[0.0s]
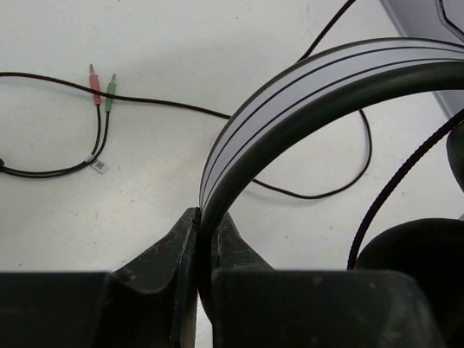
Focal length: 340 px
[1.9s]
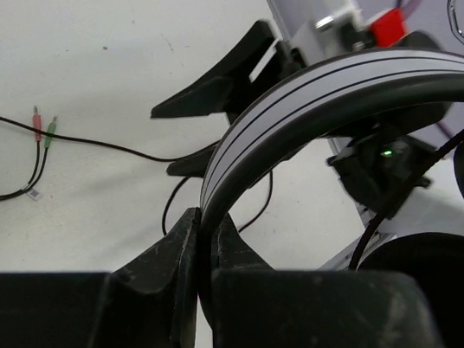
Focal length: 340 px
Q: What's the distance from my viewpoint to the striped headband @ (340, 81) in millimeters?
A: 102 mm
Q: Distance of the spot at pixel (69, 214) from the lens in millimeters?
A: 436 mm
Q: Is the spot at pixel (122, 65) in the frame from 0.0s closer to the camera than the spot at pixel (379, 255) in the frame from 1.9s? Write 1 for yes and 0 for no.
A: 0
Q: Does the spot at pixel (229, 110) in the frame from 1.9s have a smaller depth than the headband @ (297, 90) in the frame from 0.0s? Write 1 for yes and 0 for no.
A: 0
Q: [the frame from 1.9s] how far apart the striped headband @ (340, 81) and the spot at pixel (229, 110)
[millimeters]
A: 237 mm
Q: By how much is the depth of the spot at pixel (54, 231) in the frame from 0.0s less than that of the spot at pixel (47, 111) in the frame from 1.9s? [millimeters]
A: 121 mm
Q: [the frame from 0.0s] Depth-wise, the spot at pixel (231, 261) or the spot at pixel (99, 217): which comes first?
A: the spot at pixel (231, 261)
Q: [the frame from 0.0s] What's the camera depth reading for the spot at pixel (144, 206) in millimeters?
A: 368 mm
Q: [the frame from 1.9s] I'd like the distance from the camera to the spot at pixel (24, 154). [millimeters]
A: 422 mm
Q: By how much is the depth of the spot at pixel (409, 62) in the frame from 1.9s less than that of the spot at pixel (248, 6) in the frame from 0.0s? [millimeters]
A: 391 mm
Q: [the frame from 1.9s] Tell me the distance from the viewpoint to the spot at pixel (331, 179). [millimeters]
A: 722 mm
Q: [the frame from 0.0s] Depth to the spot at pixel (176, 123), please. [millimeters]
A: 406 mm
